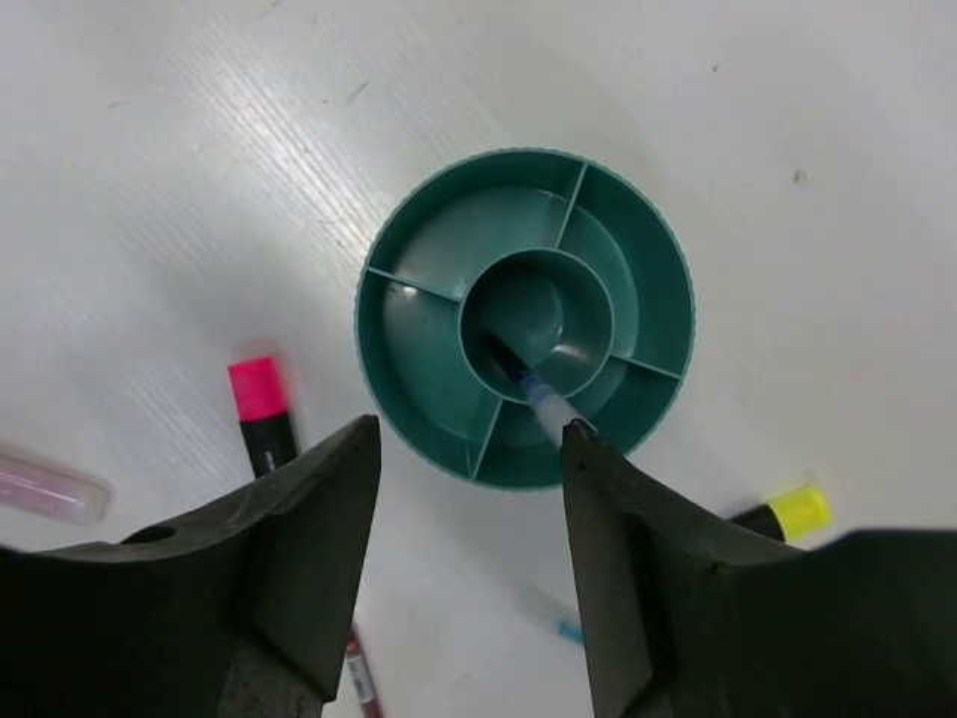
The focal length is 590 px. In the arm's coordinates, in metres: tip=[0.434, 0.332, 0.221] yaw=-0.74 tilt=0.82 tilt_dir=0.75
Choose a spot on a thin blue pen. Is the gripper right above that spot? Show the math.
Thin blue pen: at (530, 392)
Going straight down, the gripper lands at: (457, 372)
Error right in the picture ~ 0.026 m
Error up in the picture ~ 0.001 m
Picture right, in the arm's axes = (cos(yaw), sin(yaw)) = (cos(-0.74), sin(-0.74)) = (0.738, -0.674)
Picture up, in the arm's axes = (-sin(yaw), cos(yaw)) = (0.674, 0.738)
Move = error right * picture right + error up * picture up = 0.026 * (0.738, -0.674) + 0.001 * (0.674, 0.738) = (0.020, -0.017) m
New position = tip + move = (0.434, 0.332) + (0.020, -0.017) = (0.454, 0.315) m
Length of the move = sqrt(0.020**2 + (-0.017)**2) = 0.026 m
Lined up (within 0.02 m)? 0.026 >= 0.02, so no
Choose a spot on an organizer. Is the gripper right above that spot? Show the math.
Organizer: at (410, 338)
Going straight down, the gripper lands at: (457, 372)
Error right in the picture ~ -0.025 m
Error up in the picture ~ 0.019 m
Picture right, in the arm's axes = (cos(yaw), sin(yaw)) = (cos(-0.74), sin(-0.74)) = (0.738, -0.674)
Picture up, in the arm's axes = (-sin(yaw), cos(yaw)) = (0.674, 0.738)
Move = error right * picture right + error up * picture up = -0.025 * (0.738, -0.674) + 0.019 * (0.674, 0.738) = (-0.006, 0.031) m
New position = tip + move = (0.434, 0.332) + (-0.006, 0.031) = (0.428, 0.363) m
Length of the move = sqrt((-0.006)**2 + 0.031**2) = 0.032 m
Lined up (within 0.02 m)? 0.032 >= 0.02, so no
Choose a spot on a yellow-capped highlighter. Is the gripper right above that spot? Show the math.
Yellow-capped highlighter: at (785, 512)
Going straight down, the gripper lands at: (457, 372)
Error right in the picture ~ 0.203 m
Error up in the picture ~ -0.088 m
Picture right, in the arm's axes = (cos(yaw), sin(yaw)) = (cos(-0.74), sin(-0.74)) = (0.738, -0.674)
Picture up, in the arm's axes = (-sin(yaw), cos(yaw)) = (0.674, 0.738)
Move = error right * picture right + error up * picture up = 0.203 * (0.738, -0.674) + (-0.088) * (0.674, 0.738) = (0.091, -0.202) m
New position = tip + move = (0.434, 0.332) + (0.091, -0.202) = (0.525, 0.130) m
Length of the move = sqrt(0.091**2 + (-0.202)**2) = 0.222 m
Lined up (within 0.02 m)? 0.222 >= 0.02, so no
